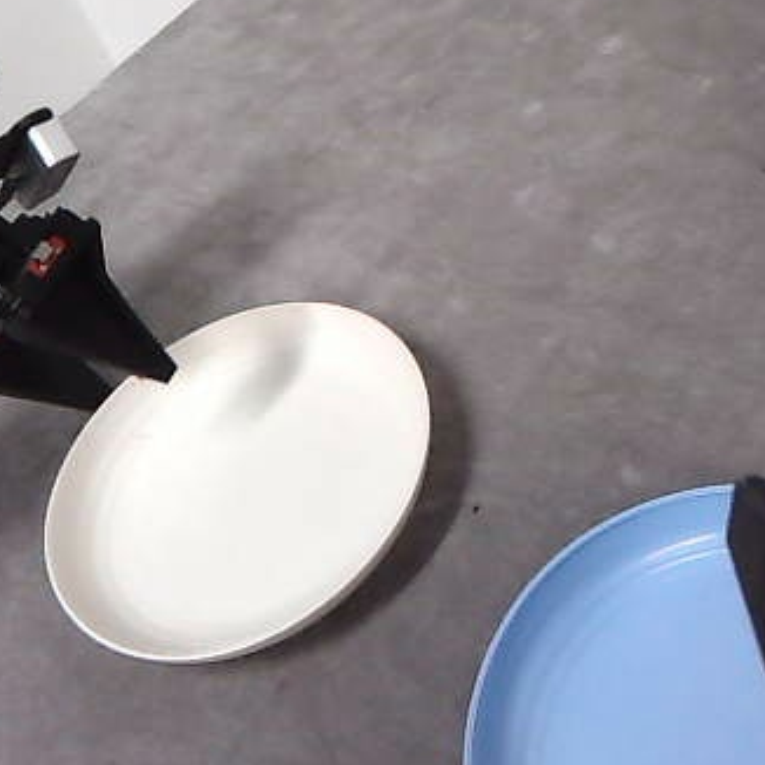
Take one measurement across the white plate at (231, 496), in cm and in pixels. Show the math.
True size ≈ 19.7 cm
Opposite edges: (71, 613), (411, 354)
Size in pixels = √((411 - 71)² + (613 - 354)²) = 427 px
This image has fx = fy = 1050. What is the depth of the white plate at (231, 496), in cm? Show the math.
Depth = focal length × true size / size in pixels = 1050 × 19.7 / 427 = 48.4 cm
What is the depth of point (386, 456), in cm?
49.2
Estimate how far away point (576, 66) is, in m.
0.679
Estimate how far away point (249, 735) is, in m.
0.430
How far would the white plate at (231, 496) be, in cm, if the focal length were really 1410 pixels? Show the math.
Depth = focal length × true size / size in pixels = 1410 × 19.7 / 427 = 65.1 cm
